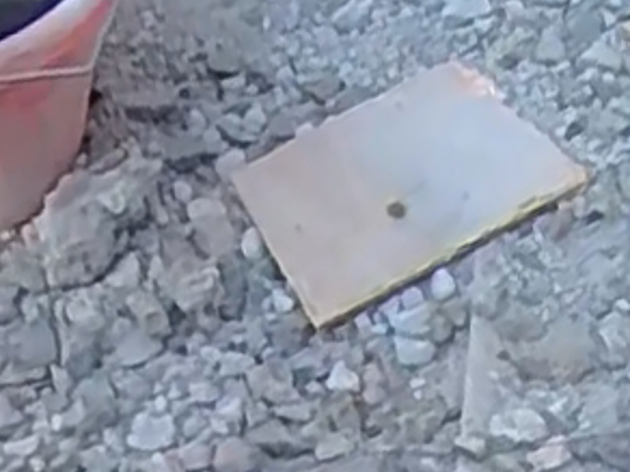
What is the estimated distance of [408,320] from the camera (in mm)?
647

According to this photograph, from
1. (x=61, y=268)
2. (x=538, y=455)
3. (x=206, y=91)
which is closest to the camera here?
(x=538, y=455)

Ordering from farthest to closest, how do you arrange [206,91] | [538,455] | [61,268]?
[206,91]
[61,268]
[538,455]

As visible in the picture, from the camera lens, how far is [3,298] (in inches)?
26.23

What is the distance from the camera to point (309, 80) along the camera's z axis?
738mm

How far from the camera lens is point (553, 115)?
68.8cm

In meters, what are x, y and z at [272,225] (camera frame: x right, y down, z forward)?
(-0.022, -0.006, 0.680)

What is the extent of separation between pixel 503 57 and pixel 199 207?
7.30 inches

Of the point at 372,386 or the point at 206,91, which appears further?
the point at 206,91

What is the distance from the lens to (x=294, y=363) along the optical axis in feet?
2.12

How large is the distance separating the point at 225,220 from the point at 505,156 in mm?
151

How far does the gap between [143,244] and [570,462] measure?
0.811 ft

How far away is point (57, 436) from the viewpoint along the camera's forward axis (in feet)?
2.06

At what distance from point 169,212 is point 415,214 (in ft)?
0.43

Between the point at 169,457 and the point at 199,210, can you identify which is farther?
the point at 199,210

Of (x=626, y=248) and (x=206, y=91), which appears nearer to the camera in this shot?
(x=626, y=248)

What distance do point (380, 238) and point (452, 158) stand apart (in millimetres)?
56

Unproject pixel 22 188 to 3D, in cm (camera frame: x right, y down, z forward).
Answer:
(-14.5, -2.4, 66.5)

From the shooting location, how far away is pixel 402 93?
0.70m

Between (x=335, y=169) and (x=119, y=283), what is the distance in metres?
0.12

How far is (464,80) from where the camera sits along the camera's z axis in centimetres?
70.3

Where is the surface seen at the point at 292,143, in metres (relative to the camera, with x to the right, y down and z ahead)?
(-0.012, -0.050, 0.709)

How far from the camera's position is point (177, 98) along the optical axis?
735 millimetres
